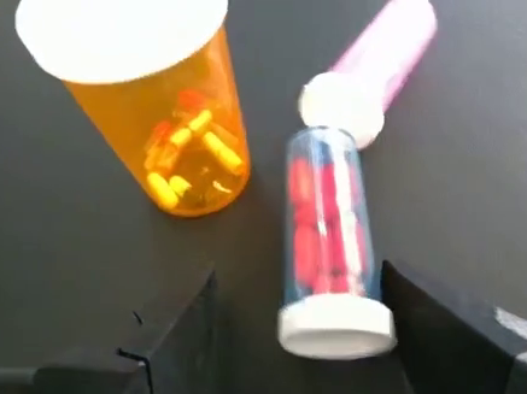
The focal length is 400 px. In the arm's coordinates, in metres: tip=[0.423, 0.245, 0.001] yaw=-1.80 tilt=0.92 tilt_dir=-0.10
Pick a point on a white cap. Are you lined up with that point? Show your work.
White cap: pixel (337, 325)
Going straight down, the gripper lands at: (308, 281)
Error right in the picture ≈ 0.007 m
Error up in the picture ≈ -0.018 m
Picture right, in the arm's axes = (cos(yaw), sin(yaw)) = (cos(-1.80), sin(-1.80)) = (-0.227, -0.974)
Picture up, in the arm's axes = (-sin(yaw), cos(yaw)) = (0.974, -0.227)
Move = error right × picture right + error up × picture up = 0.007 × (-0.227, -0.974) + (-0.018) × (0.974, -0.227) = (-0.019, -0.003) m
Goal = tip + move = (0.423, 0.245) + (-0.019, -0.003) = (0.404, 0.242) m
Distance to move = √((-0.019)² + (-0.003)²) = 0.019 m
Lined up (within 0.02 m)? 0.019 < 0.02, so yes
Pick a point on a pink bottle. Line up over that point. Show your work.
Pink bottle: pixel (347, 95)
Going straight down, the gripper lands at: (308, 281)
Error right in the picture ≈ 0.017 m
Error up in the picture ≈ 0.055 m
Picture right, in the arm's axes = (cos(yaw), sin(yaw)) = (cos(-1.80), sin(-1.80)) = (-0.227, -0.974)
Picture up, in the arm's axes = (-sin(yaw), cos(yaw)) = (0.974, -0.227)
Move = error right × picture right + error up × picture up = 0.017 × (-0.227, -0.974) + 0.055 × (0.974, -0.227) = (0.050, -0.029) m
Goal = tip + move = (0.423, 0.245) + (0.050, -0.029) = (0.473, 0.216) m
Distance to move = √(0.050² + (-0.029)²) = 0.058 m
Lined up before moving (within 0.02 m)? 0.058 ≥ 0.02, so no
